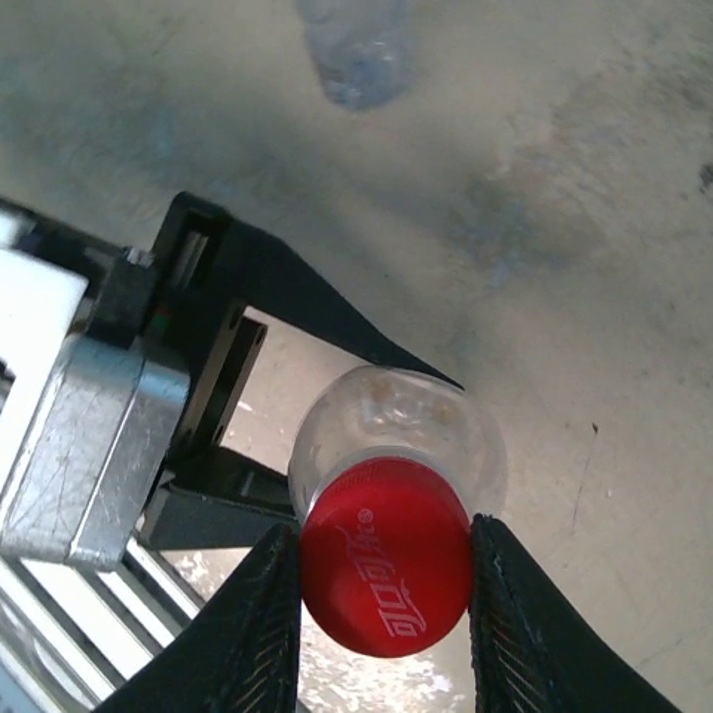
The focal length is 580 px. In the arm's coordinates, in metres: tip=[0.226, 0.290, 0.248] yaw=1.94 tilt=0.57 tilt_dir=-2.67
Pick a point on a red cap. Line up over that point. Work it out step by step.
Red cap: at (383, 557)
Going straight down, the gripper lands at: (387, 551)
Gap right in the picture ≈ 0.001 m
Gap up in the picture ≈ 0.002 m
Picture right, in the arm's axes = (cos(yaw), sin(yaw)) = (cos(1.94), sin(1.94)) = (-0.361, 0.933)
Picture up, in the arm's axes = (-sin(yaw), cos(yaw)) = (-0.933, -0.361)
Move = gap right * picture right + gap up * picture up = 0.001 * (-0.361, 0.933) + 0.002 * (-0.933, -0.361) = (-0.002, 0.000) m
Goal = tip + move = (0.226, 0.290) + (-0.002, 0.000) = (0.224, 0.290) m
Length of the move = sqrt((-0.002)^2 + 0.000^2) = 0.002 m
Already lined up (within 0.02 m)? 0.002 < 0.02, so yes
